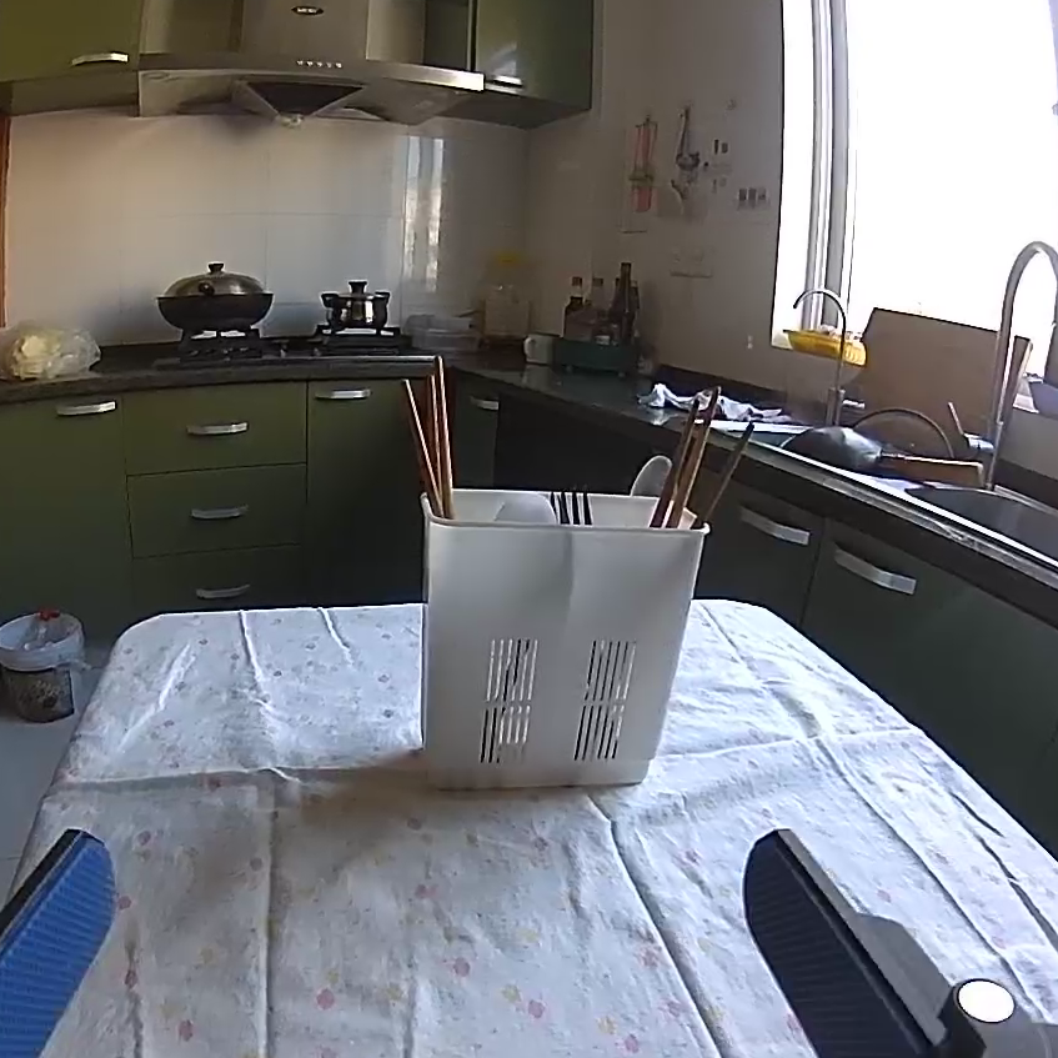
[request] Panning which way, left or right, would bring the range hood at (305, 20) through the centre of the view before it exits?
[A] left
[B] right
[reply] [A] left
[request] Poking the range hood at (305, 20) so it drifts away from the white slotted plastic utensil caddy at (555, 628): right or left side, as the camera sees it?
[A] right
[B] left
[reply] [A] right
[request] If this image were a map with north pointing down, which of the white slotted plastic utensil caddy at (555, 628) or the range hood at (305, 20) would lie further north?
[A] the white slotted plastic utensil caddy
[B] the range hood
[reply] [A] the white slotted plastic utensil caddy
